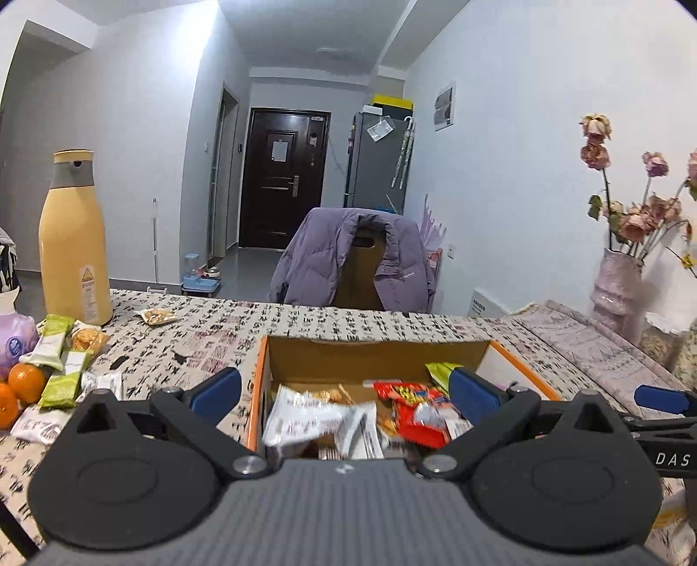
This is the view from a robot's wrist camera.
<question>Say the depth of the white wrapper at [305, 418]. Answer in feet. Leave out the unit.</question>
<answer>0.8</answer>
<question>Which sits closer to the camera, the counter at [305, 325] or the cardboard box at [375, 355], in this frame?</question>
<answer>cardboard box</answer>
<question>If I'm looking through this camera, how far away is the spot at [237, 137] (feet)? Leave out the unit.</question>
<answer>12.3</answer>
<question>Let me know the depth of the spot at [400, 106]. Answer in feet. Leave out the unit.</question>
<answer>9.3</answer>
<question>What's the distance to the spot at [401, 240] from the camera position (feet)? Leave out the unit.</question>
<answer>4.0</answer>
